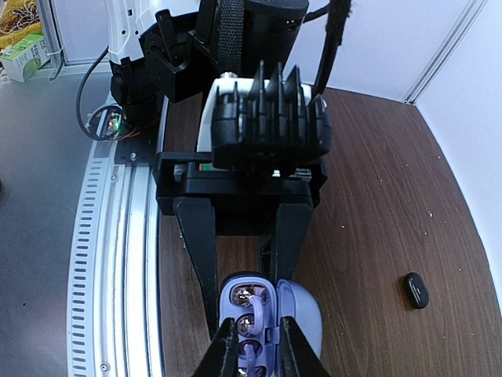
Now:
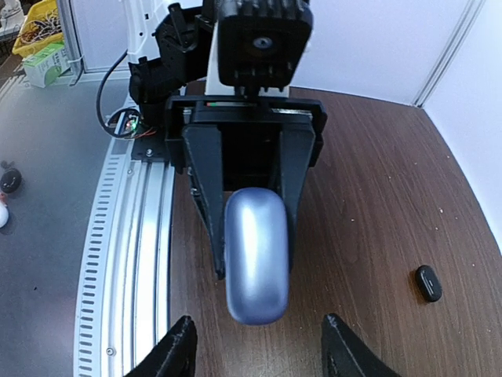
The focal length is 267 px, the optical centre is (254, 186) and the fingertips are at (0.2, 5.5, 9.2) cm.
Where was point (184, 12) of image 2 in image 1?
[174, 20]
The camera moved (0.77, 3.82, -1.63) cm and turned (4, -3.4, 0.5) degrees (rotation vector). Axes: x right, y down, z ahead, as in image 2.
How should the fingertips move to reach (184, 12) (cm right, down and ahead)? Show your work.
In image 1: (174, 20)
Lens distortion: too large to triangulate
Depth by eye: about 21.2 cm
Right of the camera: about -6.7 cm
Down from the camera: about -16.8 cm
From the fingertips = (right, down, depth) - fingertips = (-6.7, -16.8, 21.2) - (0.2, 5.5, 9.2) = (-6.9, -22.3, 12.0) cm
Between the fingers? no
